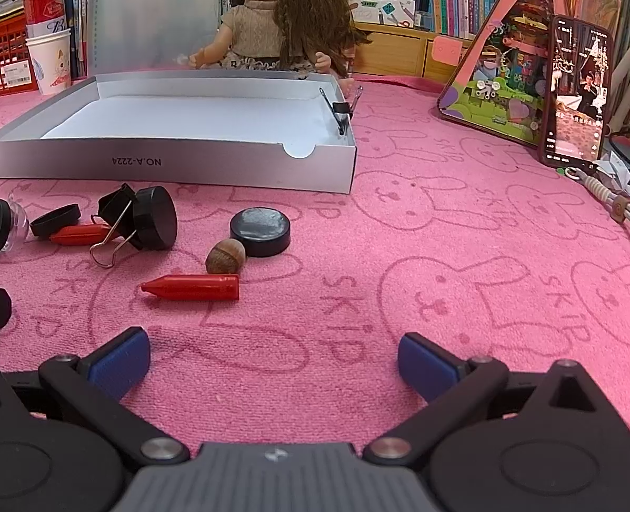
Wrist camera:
* **direct distance the puck located at (260, 230)–the pink toy house located at (519, 59):** 0.381 m
* **line length the shallow grey box located at (172, 164) to the phone located at (575, 96):** 0.403 m
* **lens-to-phone located at (575, 96) distance:** 0.328 m
* **farther item, the puck located at (260, 230) vs the binder clip located at (339, 110):** the binder clip
